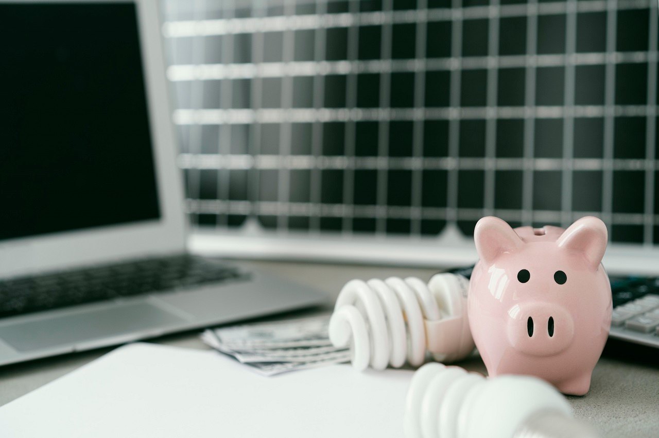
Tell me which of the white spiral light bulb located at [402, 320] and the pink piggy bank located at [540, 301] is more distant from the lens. The white spiral light bulb
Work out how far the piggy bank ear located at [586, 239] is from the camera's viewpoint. 495 millimeters
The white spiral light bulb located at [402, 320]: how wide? 51 millimeters
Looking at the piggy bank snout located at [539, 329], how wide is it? 34 millimeters
